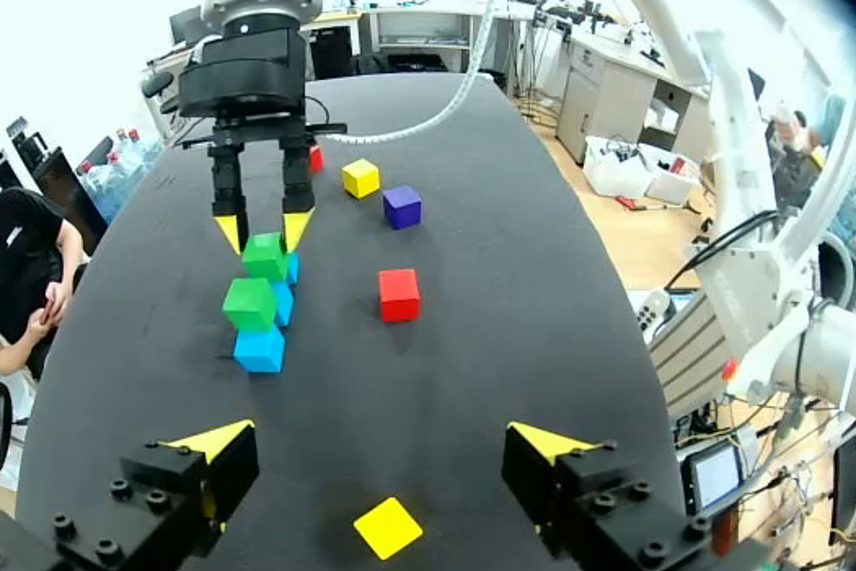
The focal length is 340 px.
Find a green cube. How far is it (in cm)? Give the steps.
Position in the image: (250, 304)
Endpoints: (249, 279), (249, 331)
Apparent span = 331 - 279 = 52 px
Physical span ~ 3.9 cm
Depth = focal length * physical span / apparent span = 340 * 3.9 / 52 = 25.5 cm
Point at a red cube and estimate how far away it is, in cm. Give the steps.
Position in the image: (398, 286)
Endpoints: (399, 270), (399, 320)
Apparent span = 320 - 270 = 50 px
Physical span ~ 4.1 cm
Depth = focal length * physical span / apparent span = 340 * 4.1 / 50 = 27.9 cm
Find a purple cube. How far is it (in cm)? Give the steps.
Position in the image: (401, 201)
Endpoints: (402, 186), (402, 227)
Apparent span = 227 - 186 = 41 px
Physical span ~ 4.3 cm
Depth = focal length * physical span / apparent span = 340 * 4.3 / 41 = 35.7 cm
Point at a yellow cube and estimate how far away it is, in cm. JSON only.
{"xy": [387, 527], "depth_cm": 17.2}
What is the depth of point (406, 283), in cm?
27.4
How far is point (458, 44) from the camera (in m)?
2.027
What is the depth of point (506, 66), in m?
2.172
